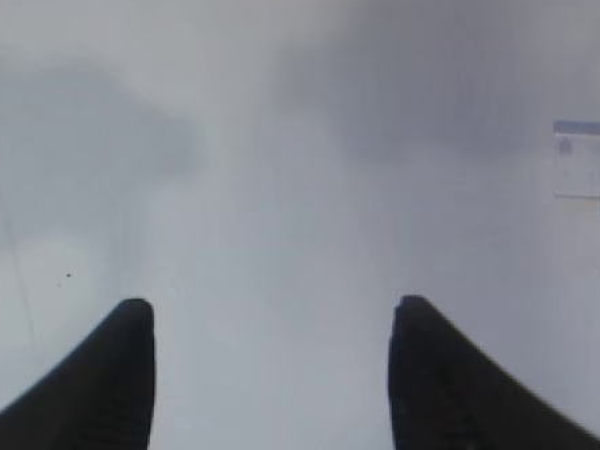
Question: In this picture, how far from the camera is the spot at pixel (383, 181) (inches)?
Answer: Approximately 10 inches

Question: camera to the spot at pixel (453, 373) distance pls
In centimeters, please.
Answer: Approximately 9 centimeters

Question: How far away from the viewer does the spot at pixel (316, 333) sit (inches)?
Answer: Approximately 10 inches

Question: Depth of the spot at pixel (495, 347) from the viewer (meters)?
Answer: Approximately 0.27 meters

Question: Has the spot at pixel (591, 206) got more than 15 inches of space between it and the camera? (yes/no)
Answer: No

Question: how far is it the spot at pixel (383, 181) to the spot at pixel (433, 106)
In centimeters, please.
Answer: Approximately 4 centimeters

